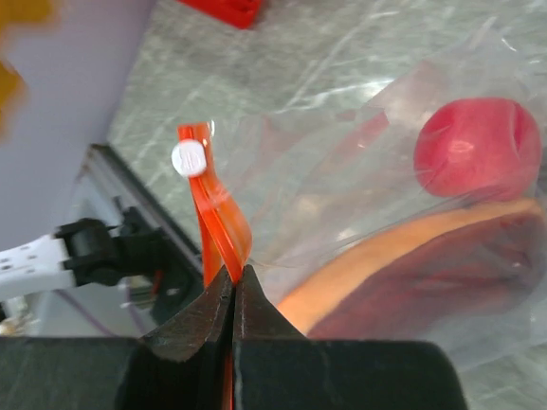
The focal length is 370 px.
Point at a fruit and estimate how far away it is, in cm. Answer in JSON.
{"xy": [478, 146], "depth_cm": 27.6}
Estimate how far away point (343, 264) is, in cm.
31.7
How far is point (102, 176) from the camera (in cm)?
71.9
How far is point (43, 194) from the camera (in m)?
0.74
